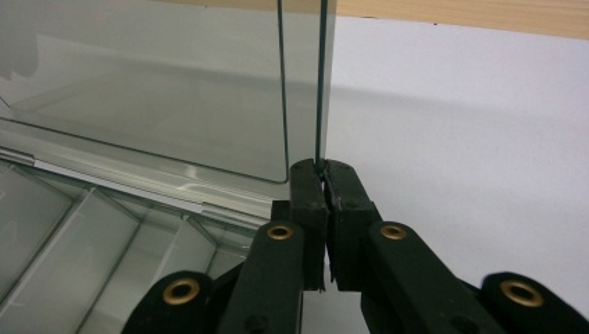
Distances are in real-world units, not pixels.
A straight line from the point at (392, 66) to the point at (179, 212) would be 0.171 m long.
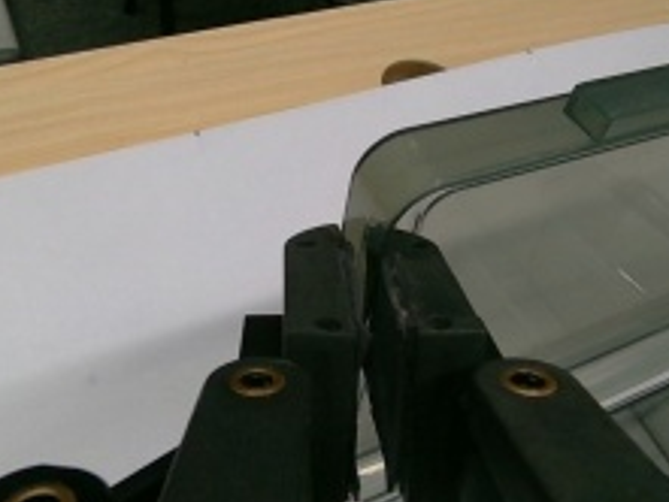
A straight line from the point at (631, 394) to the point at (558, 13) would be 0.327 m long.
